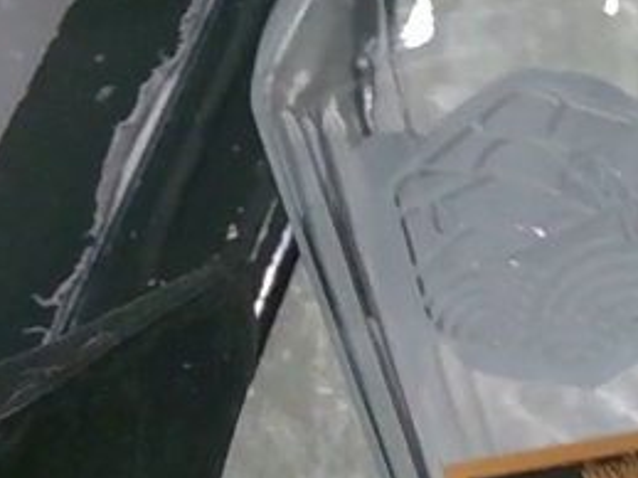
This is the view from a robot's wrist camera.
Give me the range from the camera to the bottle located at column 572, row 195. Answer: 0.125 m.
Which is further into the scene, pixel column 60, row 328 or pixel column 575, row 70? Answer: Pixel column 60, row 328.
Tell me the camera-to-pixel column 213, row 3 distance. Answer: 0.398 m.
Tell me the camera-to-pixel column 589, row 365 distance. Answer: 0.132 m.
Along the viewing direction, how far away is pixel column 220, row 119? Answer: 0.381 m.
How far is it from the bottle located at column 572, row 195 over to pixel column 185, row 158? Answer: 0.265 m.
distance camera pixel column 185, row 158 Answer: 0.379 m.
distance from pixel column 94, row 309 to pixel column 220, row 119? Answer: 0.073 m.
